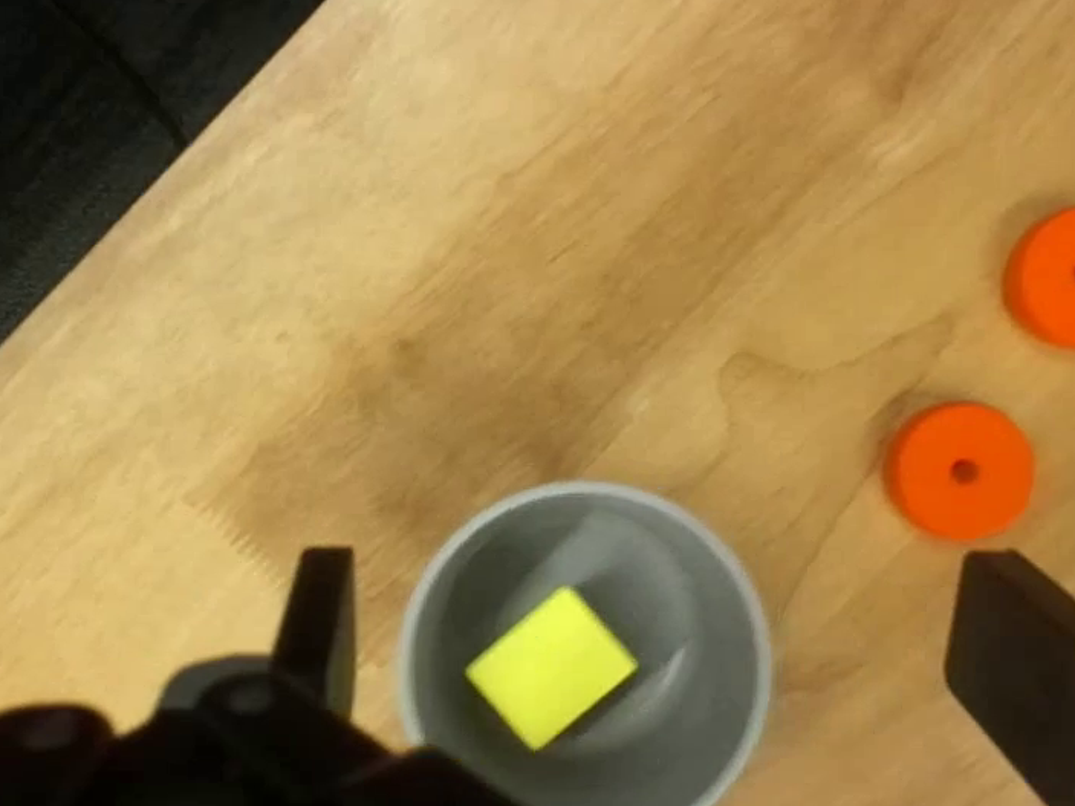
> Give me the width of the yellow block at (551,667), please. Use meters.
0.036 meters
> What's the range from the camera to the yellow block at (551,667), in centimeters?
28.6 centimeters
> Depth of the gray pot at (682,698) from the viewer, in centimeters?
29.9 centimeters
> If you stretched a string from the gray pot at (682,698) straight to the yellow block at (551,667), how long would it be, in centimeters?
4.0 centimeters
